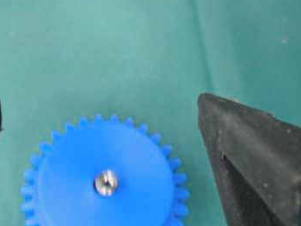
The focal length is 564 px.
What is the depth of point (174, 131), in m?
0.348
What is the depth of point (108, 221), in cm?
28.5
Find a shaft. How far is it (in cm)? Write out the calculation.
Position in the image: (105, 183)
Opposite edges: (97, 192), (114, 175)
Size in pixels = √((114 − 97)² + (192 − 175)²) = 24 px
Physical size ≈ 1.3 cm
Depth = focal length × physical size / size in pixels = 564 × 1.3 / 24 = 30.6 cm
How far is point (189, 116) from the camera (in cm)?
35.3
